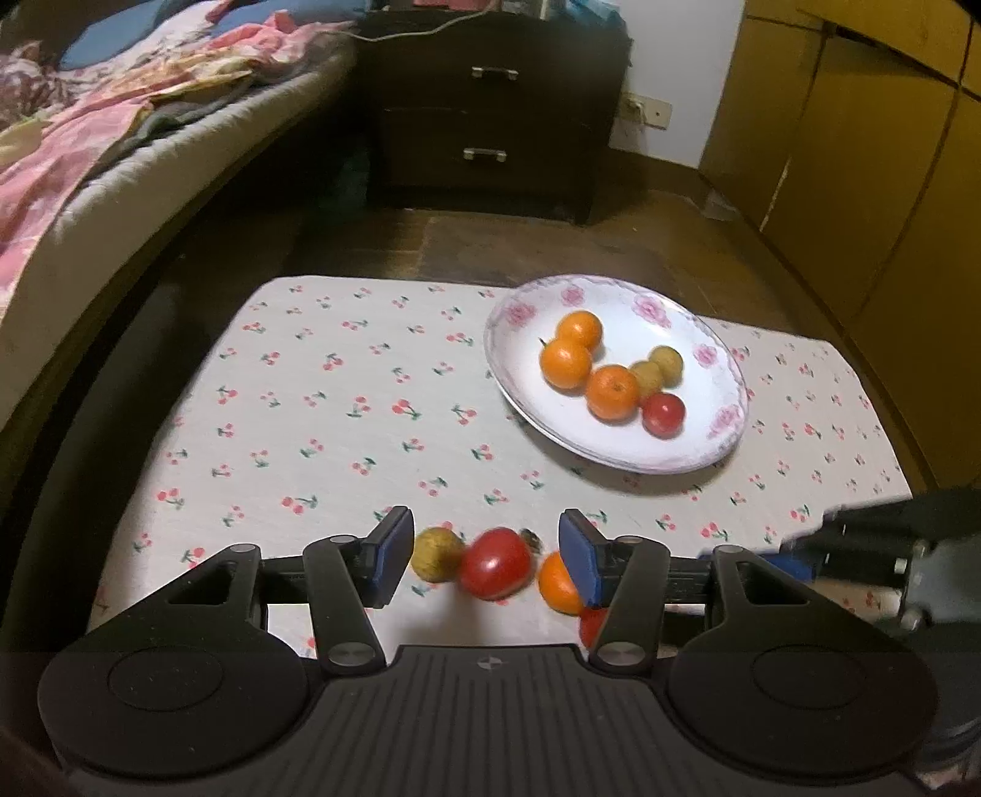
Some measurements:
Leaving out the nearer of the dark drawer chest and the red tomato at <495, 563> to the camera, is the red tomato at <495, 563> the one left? no
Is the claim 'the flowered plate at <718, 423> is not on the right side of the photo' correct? no
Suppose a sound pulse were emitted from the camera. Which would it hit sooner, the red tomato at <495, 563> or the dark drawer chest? the red tomato
